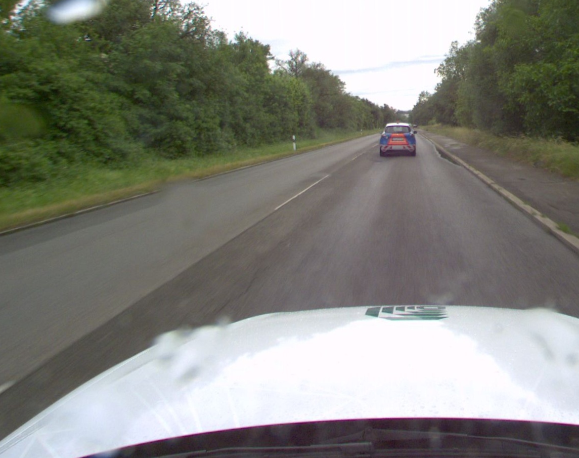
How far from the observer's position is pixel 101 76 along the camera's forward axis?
23280mm

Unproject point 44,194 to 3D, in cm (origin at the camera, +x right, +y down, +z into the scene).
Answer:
(-585, -100, 1387)

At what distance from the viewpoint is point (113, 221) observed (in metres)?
9.56

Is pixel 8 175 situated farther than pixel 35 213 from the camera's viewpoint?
Yes

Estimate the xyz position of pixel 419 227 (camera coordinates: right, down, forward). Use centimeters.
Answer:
(187, 0, 696)

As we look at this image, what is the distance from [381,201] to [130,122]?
1712 cm

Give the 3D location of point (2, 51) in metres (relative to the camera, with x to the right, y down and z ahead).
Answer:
(-9.08, -5.80, 17.46)

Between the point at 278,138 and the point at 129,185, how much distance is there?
25.3 meters

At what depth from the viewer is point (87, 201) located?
11.9 meters

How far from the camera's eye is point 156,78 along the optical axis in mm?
24932

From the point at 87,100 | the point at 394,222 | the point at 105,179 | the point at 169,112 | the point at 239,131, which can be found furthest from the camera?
the point at 239,131

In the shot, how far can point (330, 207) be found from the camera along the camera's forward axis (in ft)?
29.3

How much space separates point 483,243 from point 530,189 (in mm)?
4622

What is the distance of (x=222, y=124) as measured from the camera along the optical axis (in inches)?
1274

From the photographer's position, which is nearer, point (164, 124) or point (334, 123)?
point (164, 124)

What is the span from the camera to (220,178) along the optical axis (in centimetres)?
1634

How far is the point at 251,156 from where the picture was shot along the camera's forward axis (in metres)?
26.2

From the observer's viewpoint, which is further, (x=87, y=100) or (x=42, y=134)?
(x=87, y=100)

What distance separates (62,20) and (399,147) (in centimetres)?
1794

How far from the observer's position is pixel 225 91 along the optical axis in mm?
27887

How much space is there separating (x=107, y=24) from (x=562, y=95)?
2342 centimetres

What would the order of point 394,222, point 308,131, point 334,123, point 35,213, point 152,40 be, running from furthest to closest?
point 334,123 > point 308,131 > point 152,40 > point 35,213 > point 394,222

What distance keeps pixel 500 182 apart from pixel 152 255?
309 inches
